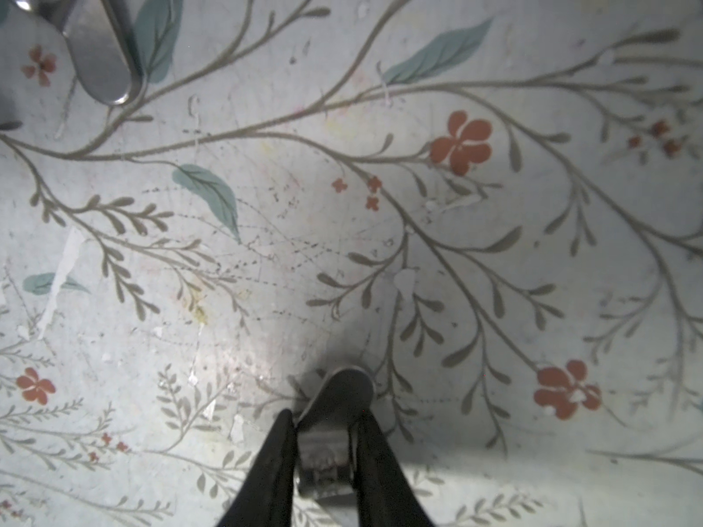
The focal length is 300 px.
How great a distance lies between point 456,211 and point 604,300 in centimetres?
4.8

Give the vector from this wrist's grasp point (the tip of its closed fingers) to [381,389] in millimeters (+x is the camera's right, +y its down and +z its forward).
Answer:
(18, -11, 2)

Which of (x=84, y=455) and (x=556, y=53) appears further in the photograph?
(x=84, y=455)

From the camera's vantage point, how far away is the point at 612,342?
93 mm

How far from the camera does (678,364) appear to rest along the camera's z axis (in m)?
0.094

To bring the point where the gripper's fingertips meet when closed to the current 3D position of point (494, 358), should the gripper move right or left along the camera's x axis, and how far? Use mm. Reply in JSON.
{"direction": "right", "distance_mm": 52}

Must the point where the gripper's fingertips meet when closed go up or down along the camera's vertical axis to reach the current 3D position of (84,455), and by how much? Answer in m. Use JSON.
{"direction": "down", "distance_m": 0.020}

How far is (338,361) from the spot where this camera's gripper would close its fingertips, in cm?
2.0

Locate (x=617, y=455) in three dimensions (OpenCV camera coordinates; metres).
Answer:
(0.081, 0.055, 0.099)

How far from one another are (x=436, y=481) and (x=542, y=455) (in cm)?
3.4

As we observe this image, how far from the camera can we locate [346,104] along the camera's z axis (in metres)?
0.081

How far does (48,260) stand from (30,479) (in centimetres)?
8.6

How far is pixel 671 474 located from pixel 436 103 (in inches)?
4.97

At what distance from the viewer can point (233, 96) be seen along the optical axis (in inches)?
3.19

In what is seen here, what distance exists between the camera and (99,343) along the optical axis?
9.6 centimetres

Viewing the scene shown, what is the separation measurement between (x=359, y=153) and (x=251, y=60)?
38 millimetres

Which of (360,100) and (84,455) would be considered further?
(84,455)

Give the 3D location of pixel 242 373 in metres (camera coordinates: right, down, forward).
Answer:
(-0.037, 0.034, 0.097)

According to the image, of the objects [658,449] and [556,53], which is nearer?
[556,53]

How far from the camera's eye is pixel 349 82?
0.080m

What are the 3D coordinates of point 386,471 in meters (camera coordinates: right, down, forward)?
(0.008, 0.045, 0.071)

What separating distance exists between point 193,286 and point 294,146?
0.172 ft

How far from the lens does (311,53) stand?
79mm

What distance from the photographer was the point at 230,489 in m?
0.105

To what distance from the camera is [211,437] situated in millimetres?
102
